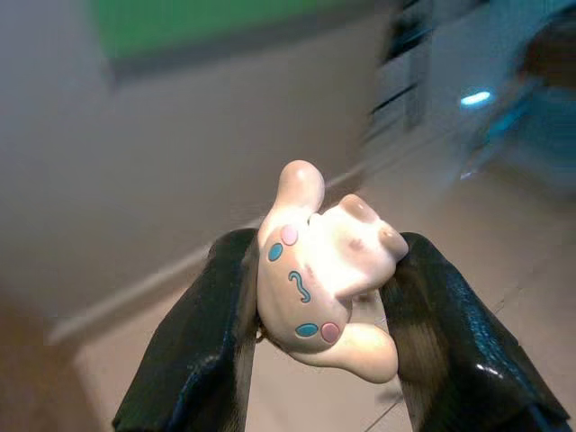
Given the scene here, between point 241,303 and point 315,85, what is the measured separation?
770 mm

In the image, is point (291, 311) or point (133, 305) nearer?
point (291, 311)

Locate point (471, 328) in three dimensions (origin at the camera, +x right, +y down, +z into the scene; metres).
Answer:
(0.031, 0.019, 0.062)

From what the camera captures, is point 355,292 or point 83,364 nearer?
point 355,292

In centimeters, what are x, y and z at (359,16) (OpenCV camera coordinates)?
(14.2, -41.6, 74.2)

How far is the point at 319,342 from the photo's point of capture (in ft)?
0.26

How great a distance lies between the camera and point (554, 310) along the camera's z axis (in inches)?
34.80

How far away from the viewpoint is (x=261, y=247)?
82 millimetres

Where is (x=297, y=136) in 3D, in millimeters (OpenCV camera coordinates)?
(16, -188, 828)

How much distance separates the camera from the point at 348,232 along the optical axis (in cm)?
8.3

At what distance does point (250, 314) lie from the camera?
7.2 cm

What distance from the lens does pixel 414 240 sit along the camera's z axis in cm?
8.7

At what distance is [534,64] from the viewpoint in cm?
96.3

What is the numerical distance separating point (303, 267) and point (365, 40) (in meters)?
0.82

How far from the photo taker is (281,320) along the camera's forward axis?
7.7cm

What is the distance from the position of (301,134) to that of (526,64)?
674mm

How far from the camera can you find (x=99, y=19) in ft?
1.46

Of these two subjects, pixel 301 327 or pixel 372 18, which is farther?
pixel 372 18

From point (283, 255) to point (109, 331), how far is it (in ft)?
2.92

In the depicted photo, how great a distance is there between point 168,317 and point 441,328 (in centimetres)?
4.8

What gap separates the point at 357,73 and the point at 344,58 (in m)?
0.06
